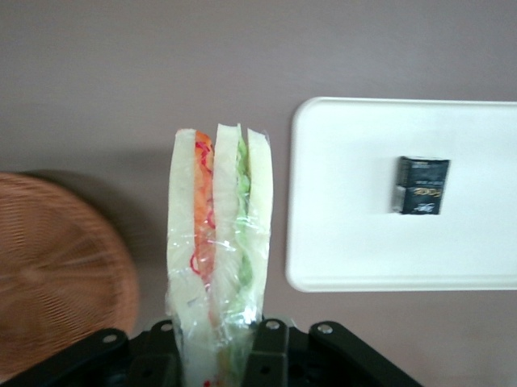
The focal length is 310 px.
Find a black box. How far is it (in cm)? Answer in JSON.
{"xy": [422, 185], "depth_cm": 39.2}
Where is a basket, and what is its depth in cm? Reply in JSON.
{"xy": [56, 267], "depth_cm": 42.0}
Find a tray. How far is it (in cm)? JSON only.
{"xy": [346, 209], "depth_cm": 42.7}
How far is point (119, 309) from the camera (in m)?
0.398
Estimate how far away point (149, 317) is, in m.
0.462
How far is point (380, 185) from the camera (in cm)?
42.0
